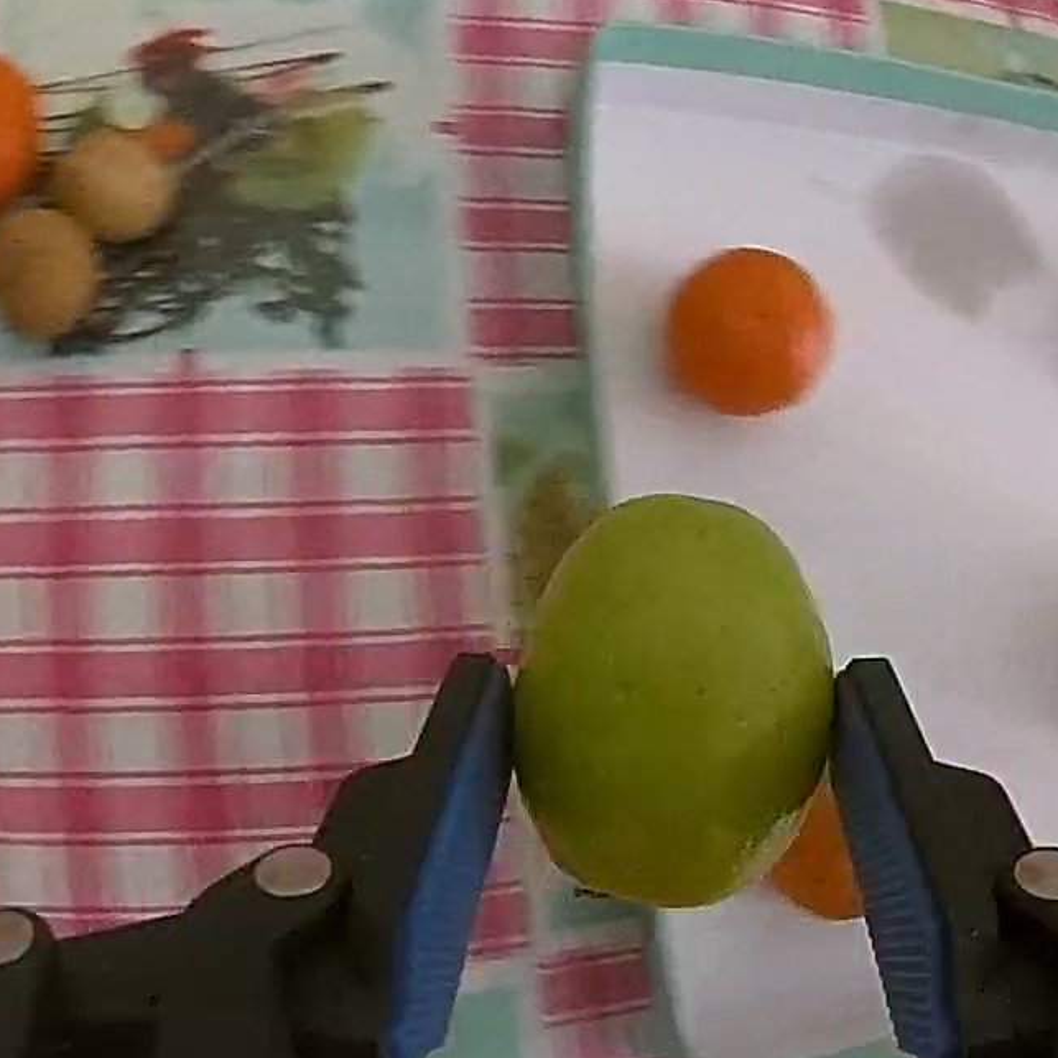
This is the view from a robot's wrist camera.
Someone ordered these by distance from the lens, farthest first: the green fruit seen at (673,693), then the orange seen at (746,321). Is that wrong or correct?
Wrong

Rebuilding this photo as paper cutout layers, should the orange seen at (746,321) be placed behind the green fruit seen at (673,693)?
Yes

